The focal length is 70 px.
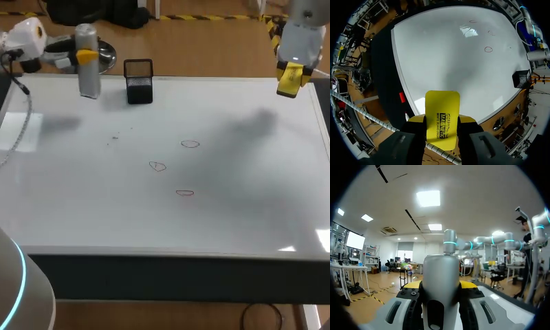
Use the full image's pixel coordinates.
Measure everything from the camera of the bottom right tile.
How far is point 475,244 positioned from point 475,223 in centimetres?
266.4

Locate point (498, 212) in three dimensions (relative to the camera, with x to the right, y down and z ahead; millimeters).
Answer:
(2046, -1368, 1771)

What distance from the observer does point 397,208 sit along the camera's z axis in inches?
70.99

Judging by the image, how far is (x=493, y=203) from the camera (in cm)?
147.0

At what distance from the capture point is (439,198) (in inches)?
62.37

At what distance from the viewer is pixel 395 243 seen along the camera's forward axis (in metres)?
5.502

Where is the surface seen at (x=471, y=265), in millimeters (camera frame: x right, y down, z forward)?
(1843, 957, 4253)

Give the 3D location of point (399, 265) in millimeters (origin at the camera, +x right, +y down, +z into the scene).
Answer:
(-3206, 1212, 4797)

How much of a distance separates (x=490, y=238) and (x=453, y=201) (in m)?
1.680

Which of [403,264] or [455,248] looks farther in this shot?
[403,264]

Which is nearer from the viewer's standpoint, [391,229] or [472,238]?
[391,229]

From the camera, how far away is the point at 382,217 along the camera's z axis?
204.6cm

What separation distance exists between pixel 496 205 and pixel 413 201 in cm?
258.7

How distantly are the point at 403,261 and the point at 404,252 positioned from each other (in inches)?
30.46

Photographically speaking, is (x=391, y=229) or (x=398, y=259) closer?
(x=391, y=229)

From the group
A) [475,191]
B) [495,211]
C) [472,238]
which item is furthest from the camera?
[472,238]

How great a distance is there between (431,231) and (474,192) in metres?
3.032

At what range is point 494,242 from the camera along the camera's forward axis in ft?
2.158

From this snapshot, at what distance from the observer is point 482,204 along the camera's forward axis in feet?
5.458

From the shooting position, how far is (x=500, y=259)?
12.503 feet

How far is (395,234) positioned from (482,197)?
498.5 cm

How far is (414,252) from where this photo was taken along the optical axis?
549.1 centimetres

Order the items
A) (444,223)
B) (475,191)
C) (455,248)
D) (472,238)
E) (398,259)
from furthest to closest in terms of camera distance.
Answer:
(398,259) > (472,238) > (444,223) > (475,191) > (455,248)
